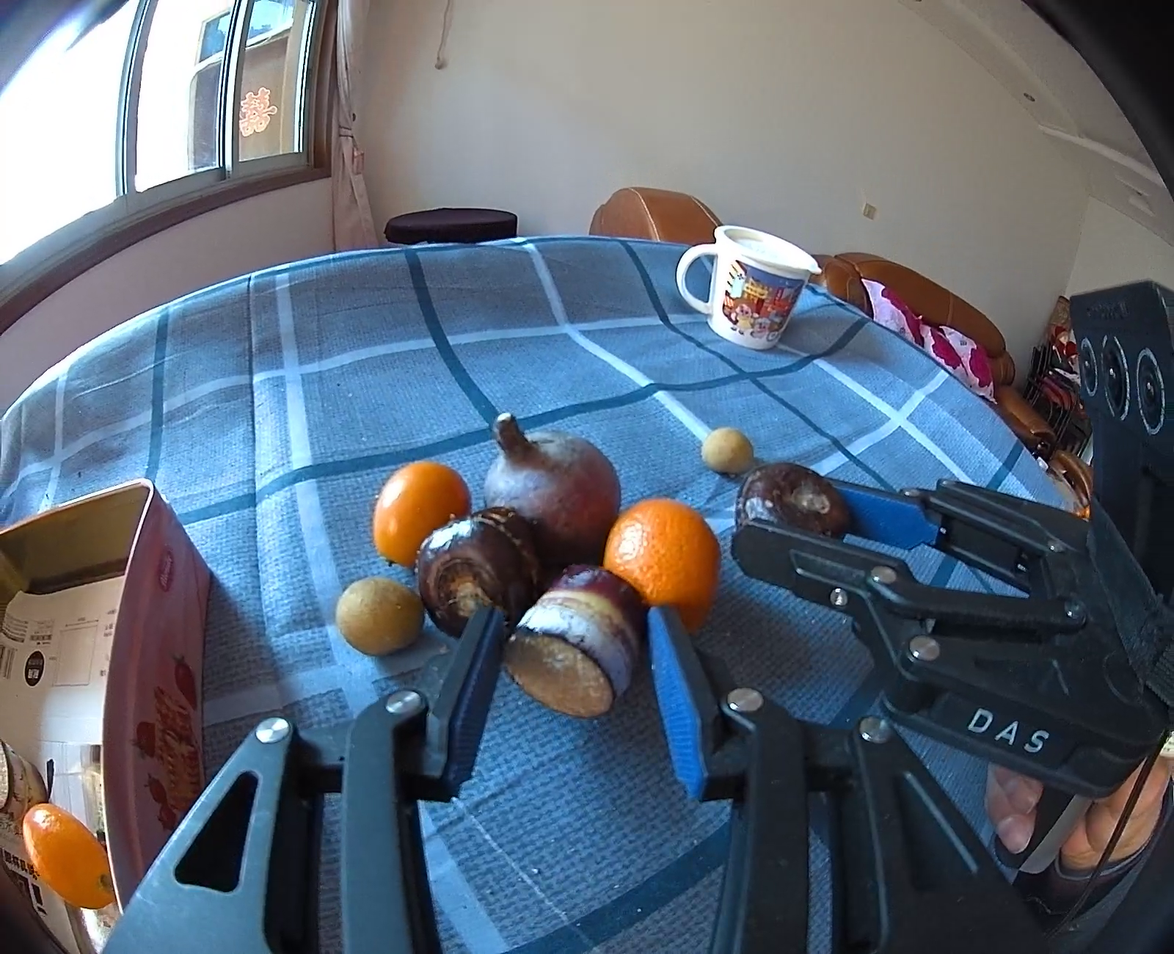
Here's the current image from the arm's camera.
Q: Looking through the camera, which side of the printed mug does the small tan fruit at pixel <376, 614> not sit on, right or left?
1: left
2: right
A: 2
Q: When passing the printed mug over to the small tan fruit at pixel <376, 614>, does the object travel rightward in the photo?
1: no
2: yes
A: 1
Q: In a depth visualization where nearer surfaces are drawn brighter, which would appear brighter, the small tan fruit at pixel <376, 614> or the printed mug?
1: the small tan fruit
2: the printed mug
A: 1
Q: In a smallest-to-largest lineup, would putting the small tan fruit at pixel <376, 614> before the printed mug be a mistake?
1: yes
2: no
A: 2
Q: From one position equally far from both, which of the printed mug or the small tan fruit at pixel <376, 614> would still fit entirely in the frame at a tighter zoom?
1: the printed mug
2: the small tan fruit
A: 2
